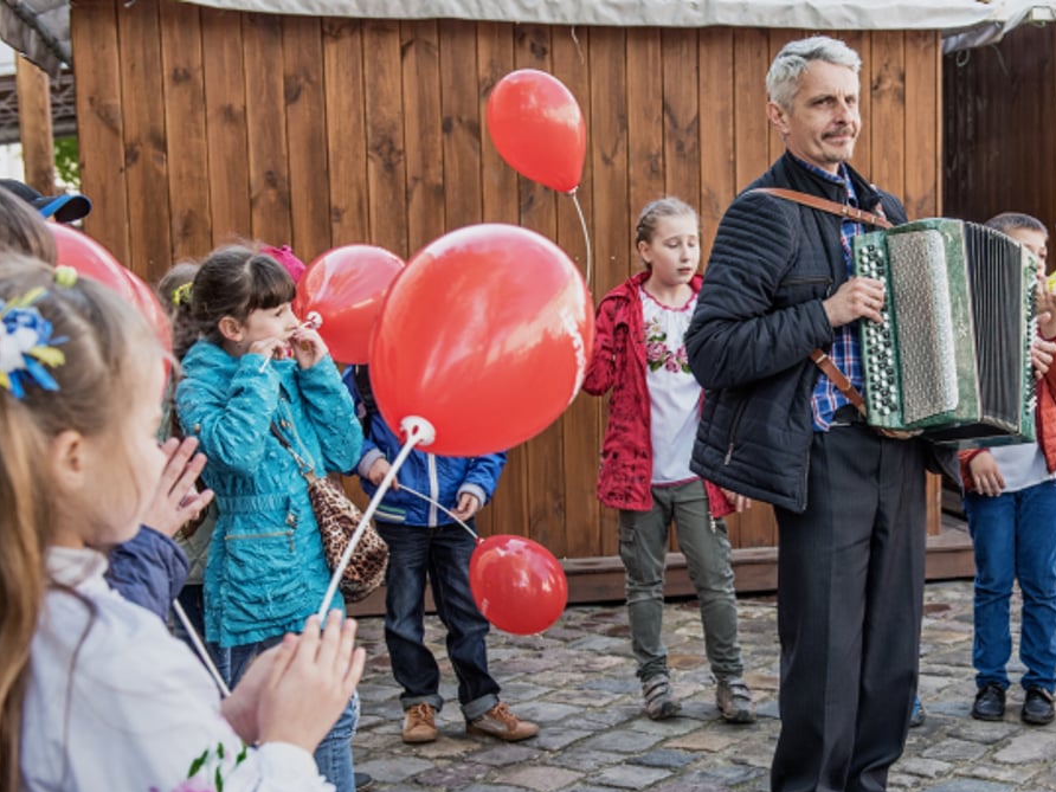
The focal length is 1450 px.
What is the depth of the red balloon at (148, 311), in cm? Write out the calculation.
Opposite edges: (120, 267), (173, 352)
Actual span: about 20.3 cm
Span in the image = sqrt((173 - 120)^2 + (352 - 267)^2) = 100 px
Distance = focal length * actual span / span in the image = 1450 * 20.3 / 100 = 294.4 cm
